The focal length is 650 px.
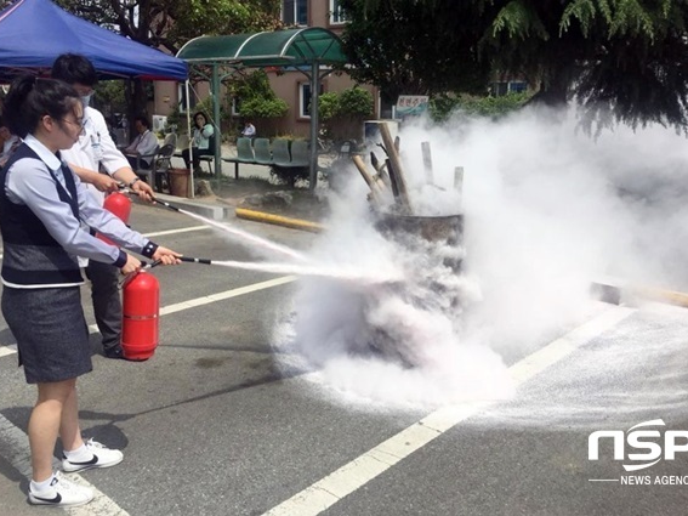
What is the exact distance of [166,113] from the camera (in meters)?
29.2

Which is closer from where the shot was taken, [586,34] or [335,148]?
[586,34]

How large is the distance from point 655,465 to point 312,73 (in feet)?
29.1

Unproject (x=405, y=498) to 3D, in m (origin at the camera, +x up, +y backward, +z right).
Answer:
(-1.05, -2.84, 0.27)

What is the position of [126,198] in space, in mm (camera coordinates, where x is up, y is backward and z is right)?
(405, -4414, -1479)

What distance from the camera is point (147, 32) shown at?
1425 cm

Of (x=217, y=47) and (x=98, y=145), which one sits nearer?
(x=98, y=145)

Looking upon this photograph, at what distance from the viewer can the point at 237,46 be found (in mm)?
11060

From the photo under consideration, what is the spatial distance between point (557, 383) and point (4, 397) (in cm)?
334

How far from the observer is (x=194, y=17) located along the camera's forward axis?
1346cm

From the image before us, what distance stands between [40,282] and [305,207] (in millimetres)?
7854

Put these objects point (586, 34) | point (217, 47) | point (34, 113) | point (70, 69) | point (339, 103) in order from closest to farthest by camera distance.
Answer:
point (34, 113), point (70, 69), point (586, 34), point (217, 47), point (339, 103)

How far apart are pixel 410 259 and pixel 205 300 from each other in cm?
249

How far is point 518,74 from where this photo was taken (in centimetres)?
689

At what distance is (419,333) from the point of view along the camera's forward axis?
3958 mm

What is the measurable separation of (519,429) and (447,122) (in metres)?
3.25

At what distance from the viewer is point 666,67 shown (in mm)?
6659

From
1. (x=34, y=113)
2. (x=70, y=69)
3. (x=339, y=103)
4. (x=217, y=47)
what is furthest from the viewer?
(x=339, y=103)

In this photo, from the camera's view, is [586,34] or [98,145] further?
[586,34]

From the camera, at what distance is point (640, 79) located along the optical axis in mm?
6718

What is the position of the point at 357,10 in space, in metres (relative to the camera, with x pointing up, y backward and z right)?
(3.23, -8.45, 0.17)

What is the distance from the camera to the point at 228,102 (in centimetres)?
2492

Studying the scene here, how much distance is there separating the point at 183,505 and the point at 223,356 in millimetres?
1752
